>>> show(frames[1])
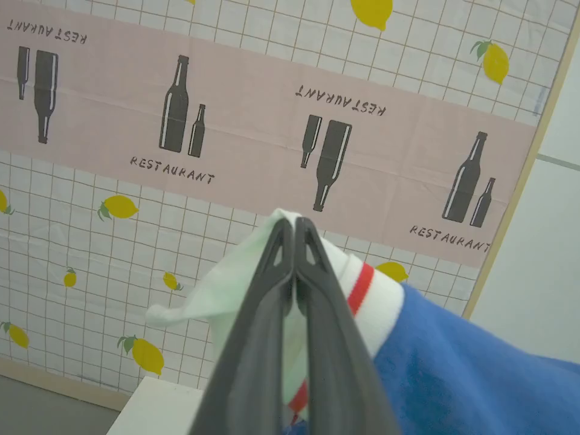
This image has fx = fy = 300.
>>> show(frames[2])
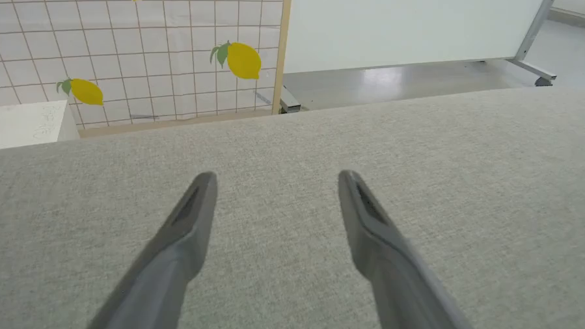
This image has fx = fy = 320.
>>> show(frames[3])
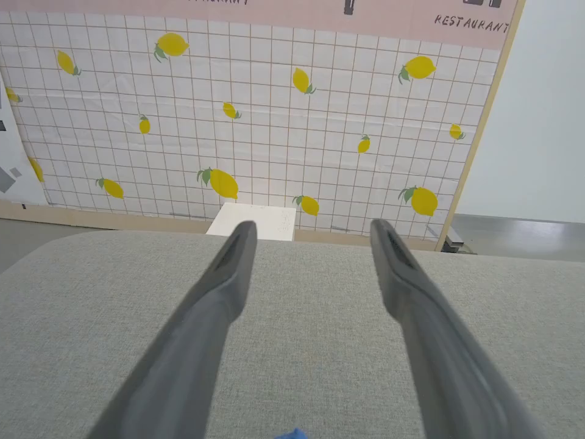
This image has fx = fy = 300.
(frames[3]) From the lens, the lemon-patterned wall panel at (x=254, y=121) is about 30.7 in away.
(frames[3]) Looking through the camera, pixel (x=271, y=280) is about 12.4 in away.
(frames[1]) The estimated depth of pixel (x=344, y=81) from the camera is 21.6 in.
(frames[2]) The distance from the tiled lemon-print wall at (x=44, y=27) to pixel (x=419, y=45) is 44.1 in.
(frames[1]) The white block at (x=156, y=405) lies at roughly 26.1 in from the camera.
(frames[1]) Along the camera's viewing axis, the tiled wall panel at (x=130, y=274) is 25.7 in out.
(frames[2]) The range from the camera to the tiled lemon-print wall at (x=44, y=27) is 20.3 in.
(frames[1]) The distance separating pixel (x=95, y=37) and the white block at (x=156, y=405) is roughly 31.0 in.
